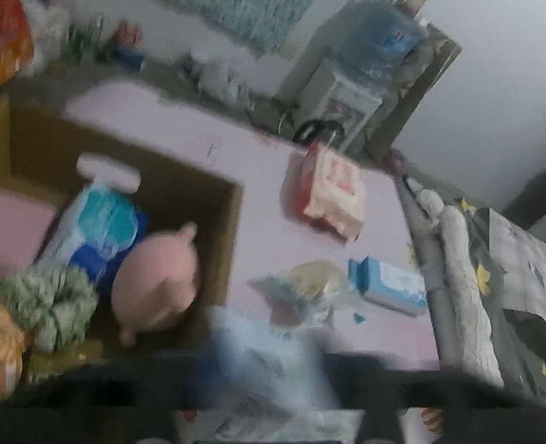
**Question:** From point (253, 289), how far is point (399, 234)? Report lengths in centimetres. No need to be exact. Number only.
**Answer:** 35

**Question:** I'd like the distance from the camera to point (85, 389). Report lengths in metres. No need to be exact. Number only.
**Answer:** 0.08

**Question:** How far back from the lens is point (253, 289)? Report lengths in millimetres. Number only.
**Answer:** 464

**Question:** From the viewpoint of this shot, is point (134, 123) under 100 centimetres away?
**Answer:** Yes.

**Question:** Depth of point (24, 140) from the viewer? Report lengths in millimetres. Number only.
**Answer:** 359

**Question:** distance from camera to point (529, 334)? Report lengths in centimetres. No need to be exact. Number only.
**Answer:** 64

